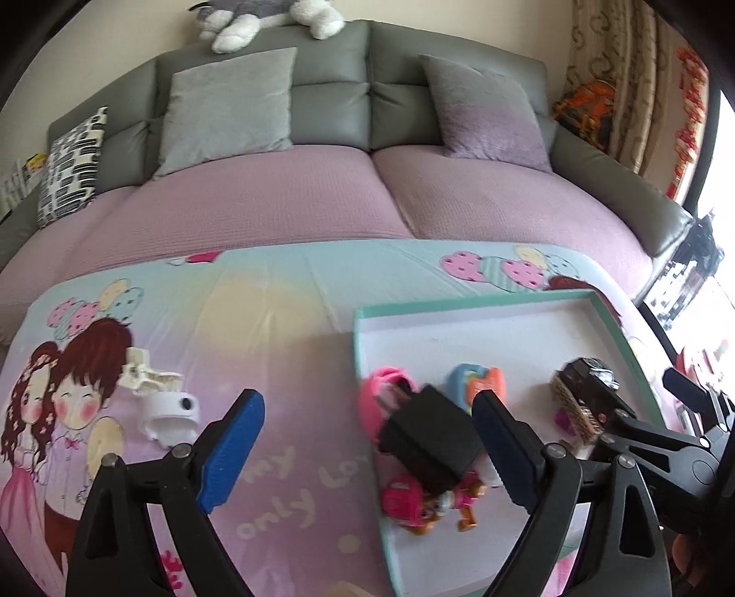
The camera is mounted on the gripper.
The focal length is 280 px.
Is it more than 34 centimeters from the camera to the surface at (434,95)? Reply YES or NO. YES
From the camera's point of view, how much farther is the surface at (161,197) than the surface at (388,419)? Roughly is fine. Roughly 33 centimeters farther from the camera.
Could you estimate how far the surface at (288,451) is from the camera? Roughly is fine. About 18 centimeters from the camera.
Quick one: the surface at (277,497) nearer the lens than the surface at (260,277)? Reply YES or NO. YES
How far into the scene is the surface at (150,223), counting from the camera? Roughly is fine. It's 39 centimeters away.
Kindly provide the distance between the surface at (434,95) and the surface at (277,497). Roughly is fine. Roughly 95 centimeters in a straight line.
